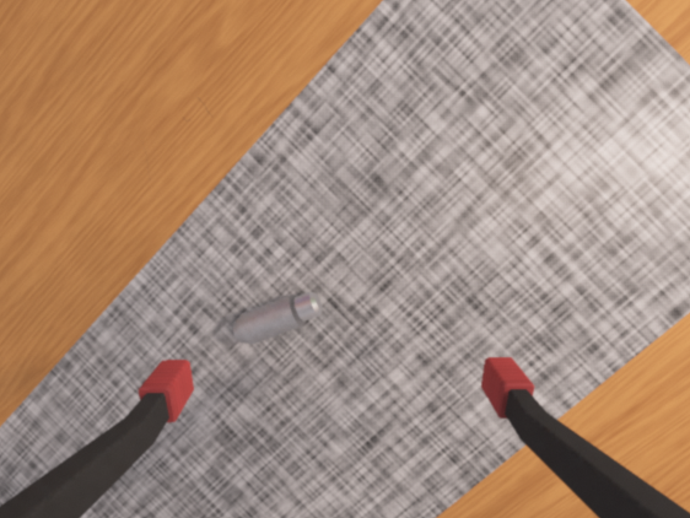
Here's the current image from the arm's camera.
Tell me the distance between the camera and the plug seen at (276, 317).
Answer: 0.199 metres
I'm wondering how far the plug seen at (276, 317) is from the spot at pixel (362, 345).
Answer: 0.056 metres
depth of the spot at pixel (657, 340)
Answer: 0.199 metres
